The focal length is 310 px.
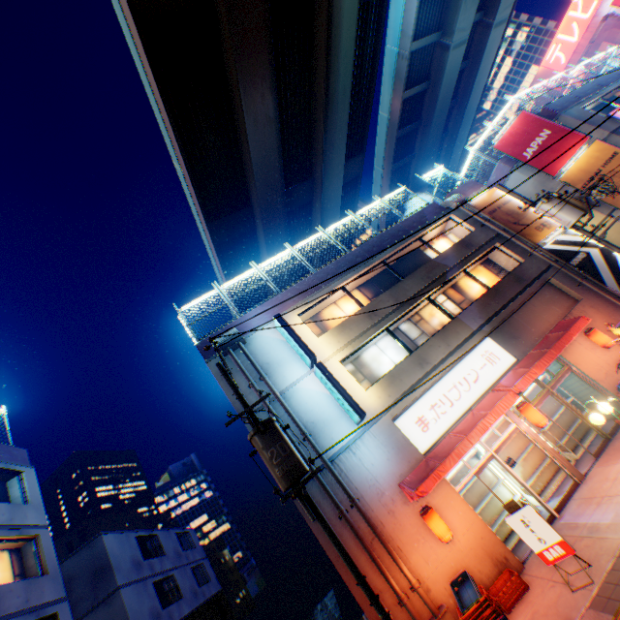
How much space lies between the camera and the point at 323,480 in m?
10.1

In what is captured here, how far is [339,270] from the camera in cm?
1569

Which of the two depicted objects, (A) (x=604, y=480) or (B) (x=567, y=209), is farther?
(B) (x=567, y=209)

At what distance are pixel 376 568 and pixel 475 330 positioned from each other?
9.68 m

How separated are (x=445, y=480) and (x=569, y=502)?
12.8 feet

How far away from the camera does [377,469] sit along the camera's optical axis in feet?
34.8

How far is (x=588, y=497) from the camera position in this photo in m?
9.48

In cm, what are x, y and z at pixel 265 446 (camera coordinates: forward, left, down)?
(767, 109, 337)

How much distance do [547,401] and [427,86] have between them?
28862mm

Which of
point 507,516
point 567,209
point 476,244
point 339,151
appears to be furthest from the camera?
point 339,151

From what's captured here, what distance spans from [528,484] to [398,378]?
19.7 feet

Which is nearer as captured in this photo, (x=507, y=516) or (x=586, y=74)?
(x=507, y=516)

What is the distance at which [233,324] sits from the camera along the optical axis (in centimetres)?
1394

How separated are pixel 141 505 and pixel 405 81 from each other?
275 feet

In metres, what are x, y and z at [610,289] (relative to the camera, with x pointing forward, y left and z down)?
(14.48, -14.05, -0.97)

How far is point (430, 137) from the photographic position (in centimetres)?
3209

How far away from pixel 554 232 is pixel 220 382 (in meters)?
19.2

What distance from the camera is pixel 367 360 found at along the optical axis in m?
14.0

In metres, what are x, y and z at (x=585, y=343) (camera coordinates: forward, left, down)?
(13.30, -11.82, 1.43)

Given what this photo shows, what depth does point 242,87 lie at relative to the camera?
734 inches

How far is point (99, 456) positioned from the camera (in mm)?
69500

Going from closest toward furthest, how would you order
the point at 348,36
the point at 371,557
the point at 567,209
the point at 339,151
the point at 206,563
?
the point at 371,557 → the point at 567,209 → the point at 348,36 → the point at 339,151 → the point at 206,563
